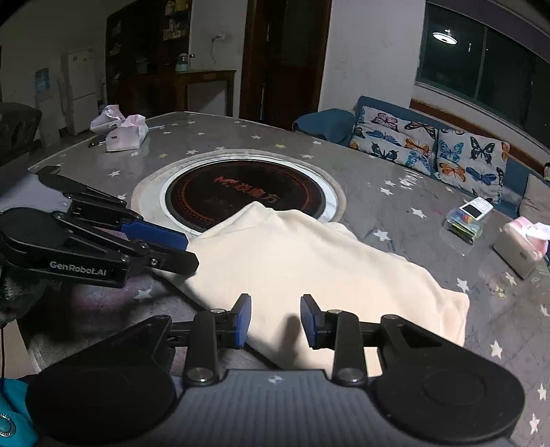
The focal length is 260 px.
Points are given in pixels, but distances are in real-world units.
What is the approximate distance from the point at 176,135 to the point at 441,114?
220.7 cm

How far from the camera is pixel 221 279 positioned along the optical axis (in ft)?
0.680

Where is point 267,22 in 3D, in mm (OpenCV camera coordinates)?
(-76, -2300, 2008)

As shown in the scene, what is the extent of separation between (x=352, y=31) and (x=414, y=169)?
1299mm

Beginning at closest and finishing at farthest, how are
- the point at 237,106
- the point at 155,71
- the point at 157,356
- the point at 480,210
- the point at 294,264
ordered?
the point at 157,356, the point at 294,264, the point at 480,210, the point at 237,106, the point at 155,71

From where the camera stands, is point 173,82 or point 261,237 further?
point 173,82

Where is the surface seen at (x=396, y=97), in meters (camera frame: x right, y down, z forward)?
(1.008, -1.161, 1.712)

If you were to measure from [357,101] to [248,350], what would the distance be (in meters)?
2.237

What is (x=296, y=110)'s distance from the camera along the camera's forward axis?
96.98 inches

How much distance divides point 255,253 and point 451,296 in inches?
8.08

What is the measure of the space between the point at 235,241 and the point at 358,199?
23.1 centimetres

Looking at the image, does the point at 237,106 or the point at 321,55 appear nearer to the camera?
the point at 321,55

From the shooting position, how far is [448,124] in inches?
64.89

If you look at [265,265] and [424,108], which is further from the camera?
[424,108]

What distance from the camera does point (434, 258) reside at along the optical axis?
0.286 meters

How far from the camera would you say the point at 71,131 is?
2880mm

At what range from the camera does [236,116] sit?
101.14 inches

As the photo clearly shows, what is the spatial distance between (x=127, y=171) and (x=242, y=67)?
2.456 metres

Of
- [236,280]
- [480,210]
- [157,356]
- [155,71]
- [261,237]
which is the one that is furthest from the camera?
[155,71]

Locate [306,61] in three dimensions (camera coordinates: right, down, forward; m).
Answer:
(0.328, -1.805, 2.154)

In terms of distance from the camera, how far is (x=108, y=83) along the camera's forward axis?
3119 mm

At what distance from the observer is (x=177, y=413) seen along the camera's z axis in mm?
42

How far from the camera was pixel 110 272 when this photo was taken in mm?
123
